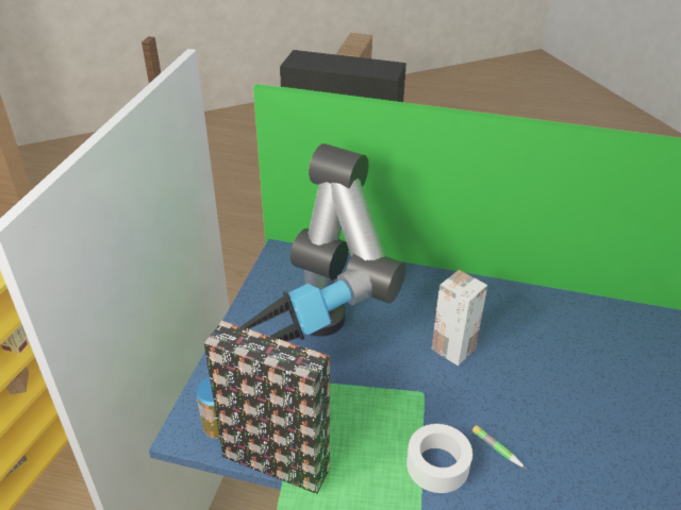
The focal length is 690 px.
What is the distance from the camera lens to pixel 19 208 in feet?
3.518

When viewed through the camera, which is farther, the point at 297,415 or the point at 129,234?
the point at 129,234

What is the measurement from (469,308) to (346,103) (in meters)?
0.525

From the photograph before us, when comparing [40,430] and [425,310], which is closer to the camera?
[425,310]

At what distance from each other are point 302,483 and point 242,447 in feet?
0.418

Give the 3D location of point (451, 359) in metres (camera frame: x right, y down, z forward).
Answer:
(0.241, 0.227, 1.488)

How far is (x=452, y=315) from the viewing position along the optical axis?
4.647 ft

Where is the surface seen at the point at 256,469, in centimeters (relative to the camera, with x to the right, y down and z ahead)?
(-15.5, 39.7, 127.2)

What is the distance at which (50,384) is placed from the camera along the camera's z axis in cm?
124.0

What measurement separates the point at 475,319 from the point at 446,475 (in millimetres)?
348

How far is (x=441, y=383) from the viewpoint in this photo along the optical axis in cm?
144.6

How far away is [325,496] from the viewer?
4.059ft

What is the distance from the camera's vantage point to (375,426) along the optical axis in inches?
53.42

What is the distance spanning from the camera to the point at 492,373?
1.468 m

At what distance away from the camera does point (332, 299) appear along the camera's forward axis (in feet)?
4.342

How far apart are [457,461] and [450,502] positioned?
0.086m

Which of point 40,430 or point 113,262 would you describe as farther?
point 40,430
